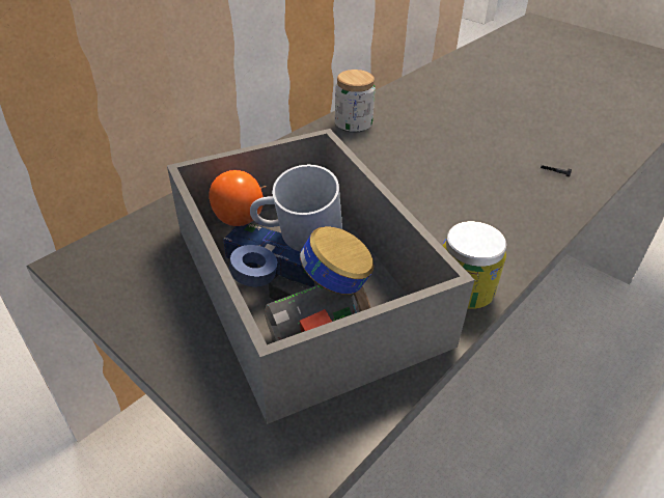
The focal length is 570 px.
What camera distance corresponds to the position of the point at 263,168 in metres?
0.882

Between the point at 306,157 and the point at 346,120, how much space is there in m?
0.247

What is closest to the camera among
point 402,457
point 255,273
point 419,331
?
point 419,331

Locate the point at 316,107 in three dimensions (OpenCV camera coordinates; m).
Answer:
(-0.040, -0.379, 1.527)

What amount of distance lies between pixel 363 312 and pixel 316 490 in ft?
0.615

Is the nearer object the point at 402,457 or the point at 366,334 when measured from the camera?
the point at 366,334

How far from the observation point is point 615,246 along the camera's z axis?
73.37 inches

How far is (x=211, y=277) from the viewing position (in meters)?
0.723

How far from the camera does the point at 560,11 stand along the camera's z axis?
64.12 inches

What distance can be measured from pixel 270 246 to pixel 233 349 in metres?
0.165

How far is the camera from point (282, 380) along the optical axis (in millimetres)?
603

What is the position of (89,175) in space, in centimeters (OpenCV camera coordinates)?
(-47.0, -14.2, 110.8)

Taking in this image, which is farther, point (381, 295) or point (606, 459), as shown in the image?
point (606, 459)

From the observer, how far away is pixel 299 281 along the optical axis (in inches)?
31.76

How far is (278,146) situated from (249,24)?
1.625 ft

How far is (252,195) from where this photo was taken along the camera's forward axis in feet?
2.623

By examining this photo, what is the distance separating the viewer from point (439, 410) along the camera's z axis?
4.990ft
